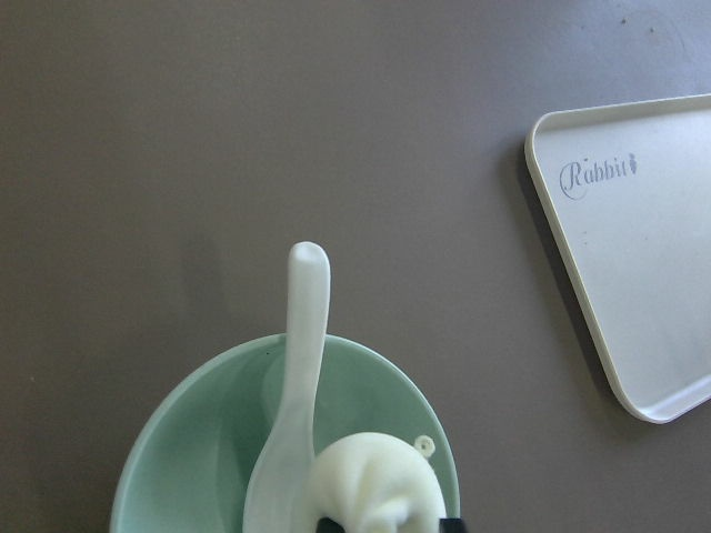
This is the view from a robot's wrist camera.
**What's the camera's distance to point (651, 514) in mm?**
323 mm

**Give me the direct distance from point (561, 441) to point (607, 333). Report lengths in mm.**
81 mm

**Is it more than 90 mm from the camera to point (142, 472)? Write 1 for yes and 0 for no.**
1

**Which is closer: point (92, 498), point (561, 441)?**
point (92, 498)

**What depth does the camera see point (607, 333) at in mm?**
344 mm

